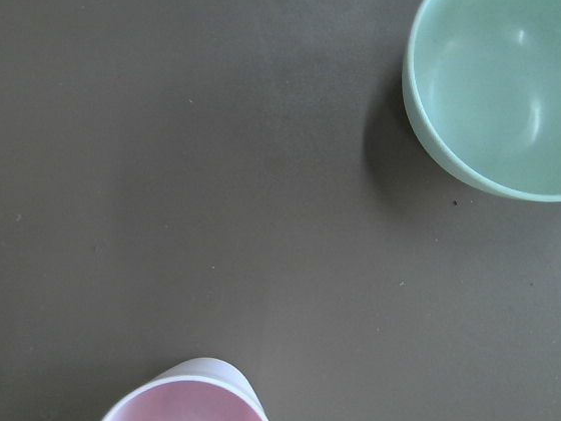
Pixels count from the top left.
depth order the point at (x=476, y=175) vs the point at (x=541, y=168) - farther = The point at (x=541, y=168)
the point at (x=68, y=127) camera distance = 10.6 inches
the pink cup seen at (x=184, y=419) distance from viewpoint = 10.0 inches
the point at (x=2, y=253) depth (from camera) = 10.2 inches
depth reading for the point at (x=256, y=273) = 10.5 inches
distance camera to the point at (x=210, y=336) = 10.3 inches
